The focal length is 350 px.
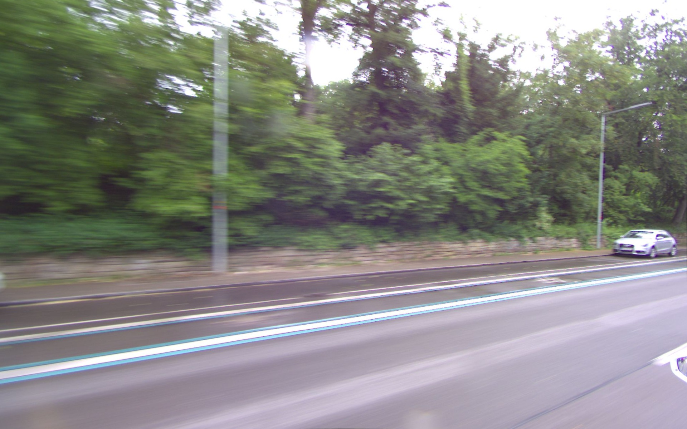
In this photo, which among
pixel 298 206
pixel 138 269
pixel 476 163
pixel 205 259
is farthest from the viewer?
pixel 476 163

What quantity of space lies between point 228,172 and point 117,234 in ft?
10.8

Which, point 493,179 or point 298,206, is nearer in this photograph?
point 298,206

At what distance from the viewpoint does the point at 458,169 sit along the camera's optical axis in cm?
1602

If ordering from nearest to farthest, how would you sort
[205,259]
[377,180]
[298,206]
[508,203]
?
[205,259] < [377,180] < [298,206] < [508,203]

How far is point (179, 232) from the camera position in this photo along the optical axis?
10267 millimetres

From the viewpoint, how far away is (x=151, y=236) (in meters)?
9.94

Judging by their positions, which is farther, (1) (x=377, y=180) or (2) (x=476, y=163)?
(2) (x=476, y=163)

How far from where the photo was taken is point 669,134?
25387 millimetres

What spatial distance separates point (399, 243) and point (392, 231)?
0.58 meters

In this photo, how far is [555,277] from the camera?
9913mm

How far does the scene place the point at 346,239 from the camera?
1308 cm

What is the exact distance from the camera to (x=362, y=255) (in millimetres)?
13546

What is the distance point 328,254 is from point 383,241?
2603mm

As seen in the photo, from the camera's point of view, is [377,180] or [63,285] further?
[377,180]

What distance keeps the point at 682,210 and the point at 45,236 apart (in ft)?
155

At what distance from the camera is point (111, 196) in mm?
11793

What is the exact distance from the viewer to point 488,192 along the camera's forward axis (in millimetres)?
15660

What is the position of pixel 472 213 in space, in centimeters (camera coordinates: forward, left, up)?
(1688, -605, 18)

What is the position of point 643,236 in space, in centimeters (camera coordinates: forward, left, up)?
(1835, -1548, -98)

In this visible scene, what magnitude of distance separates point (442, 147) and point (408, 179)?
381 cm

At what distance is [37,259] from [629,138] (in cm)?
3997

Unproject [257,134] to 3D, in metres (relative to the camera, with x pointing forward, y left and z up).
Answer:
(11.81, 2.97, 2.67)
